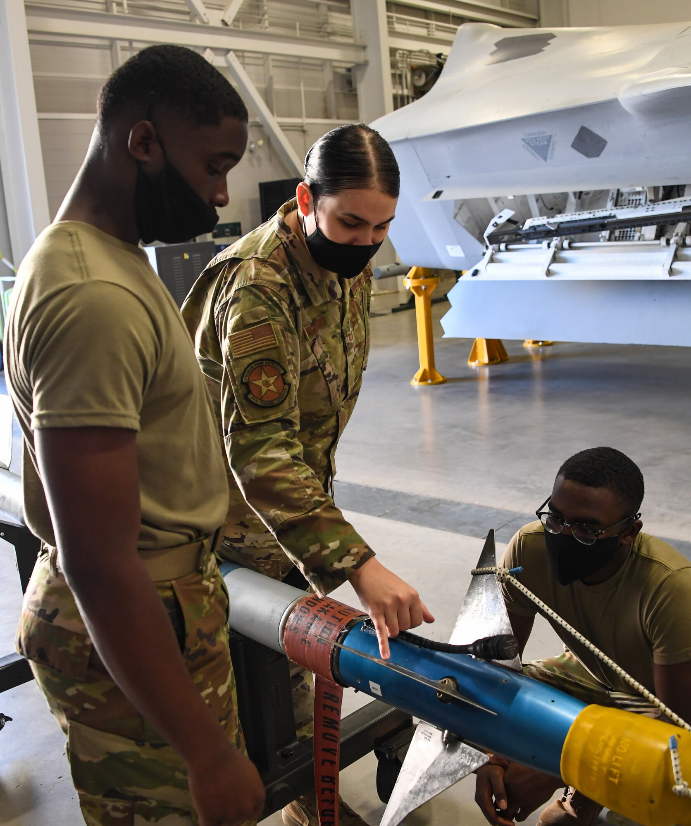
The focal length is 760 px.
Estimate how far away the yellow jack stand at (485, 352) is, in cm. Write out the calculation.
Opposite edges: (468, 356), (508, 356)
True size ≈ 38.7 cm
Size in the image = 508 − 468 = 40 px
Depth = focal length × true size / size in the image = 760 × 38.7 / 40 = 735.3 cm
